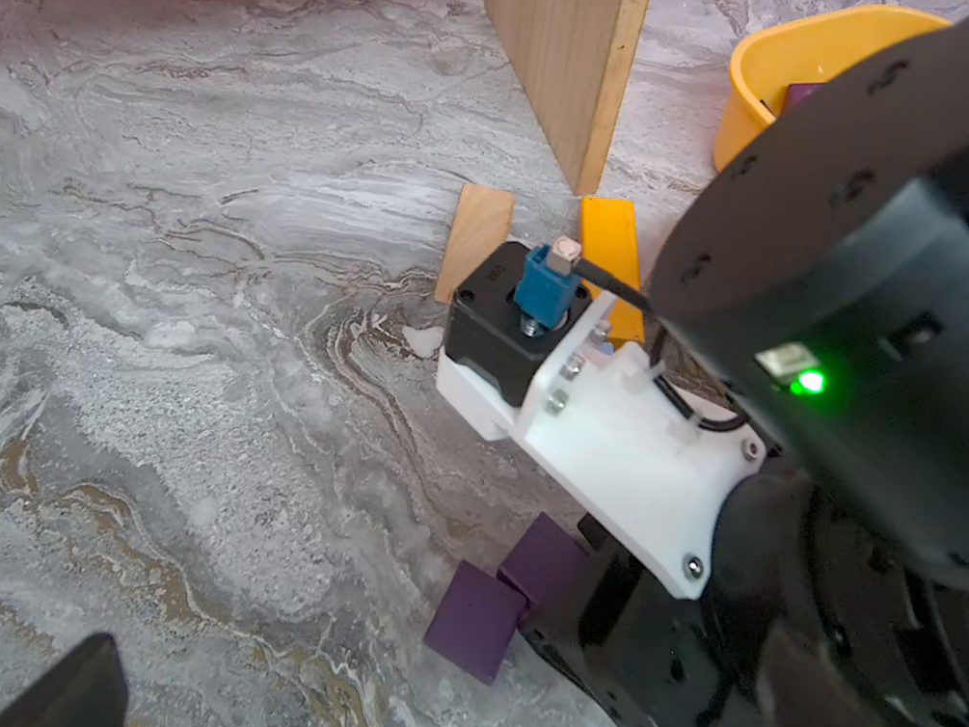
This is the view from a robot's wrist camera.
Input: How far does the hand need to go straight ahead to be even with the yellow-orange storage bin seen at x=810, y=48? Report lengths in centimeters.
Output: 35.5
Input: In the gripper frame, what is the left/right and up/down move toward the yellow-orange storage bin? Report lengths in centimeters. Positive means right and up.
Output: (+22.3, +3.1)
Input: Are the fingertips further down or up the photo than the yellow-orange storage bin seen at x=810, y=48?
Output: down
